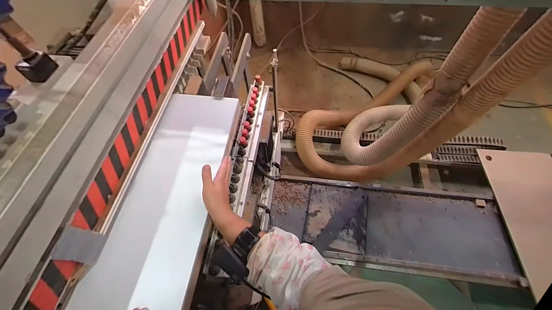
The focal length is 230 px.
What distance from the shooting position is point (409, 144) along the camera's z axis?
3.634ft

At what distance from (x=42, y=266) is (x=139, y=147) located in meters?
0.267

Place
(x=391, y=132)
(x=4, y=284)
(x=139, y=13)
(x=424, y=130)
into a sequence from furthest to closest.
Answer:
1. (x=391, y=132)
2. (x=424, y=130)
3. (x=139, y=13)
4. (x=4, y=284)

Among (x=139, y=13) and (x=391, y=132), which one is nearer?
(x=139, y=13)

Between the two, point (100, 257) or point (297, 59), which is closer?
point (100, 257)

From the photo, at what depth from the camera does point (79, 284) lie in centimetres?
44.8

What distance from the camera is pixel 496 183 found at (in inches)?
46.01

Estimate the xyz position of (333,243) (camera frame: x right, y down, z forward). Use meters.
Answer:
(0.272, 0.419, 1.111)

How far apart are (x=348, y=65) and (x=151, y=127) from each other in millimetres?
1851

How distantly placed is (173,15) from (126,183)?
46.1cm

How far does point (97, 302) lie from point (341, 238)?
0.942 m

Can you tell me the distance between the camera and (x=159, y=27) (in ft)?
1.910

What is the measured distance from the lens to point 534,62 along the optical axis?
2.092 feet

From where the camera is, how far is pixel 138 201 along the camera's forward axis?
54.3cm

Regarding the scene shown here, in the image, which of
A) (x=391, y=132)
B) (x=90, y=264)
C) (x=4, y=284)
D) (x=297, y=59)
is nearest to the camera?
(x=4, y=284)

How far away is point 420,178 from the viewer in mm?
1496

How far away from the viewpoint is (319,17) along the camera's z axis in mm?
1962

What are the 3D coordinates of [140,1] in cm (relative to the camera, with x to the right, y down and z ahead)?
(-30.9, -35.0, 53.4)

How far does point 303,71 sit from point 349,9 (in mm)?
576

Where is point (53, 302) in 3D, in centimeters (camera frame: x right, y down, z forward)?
(-36.2, 24.1, 38.3)

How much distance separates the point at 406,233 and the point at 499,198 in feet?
1.635

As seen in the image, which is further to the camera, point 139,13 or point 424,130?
point 424,130

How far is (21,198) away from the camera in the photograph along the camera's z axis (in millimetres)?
328
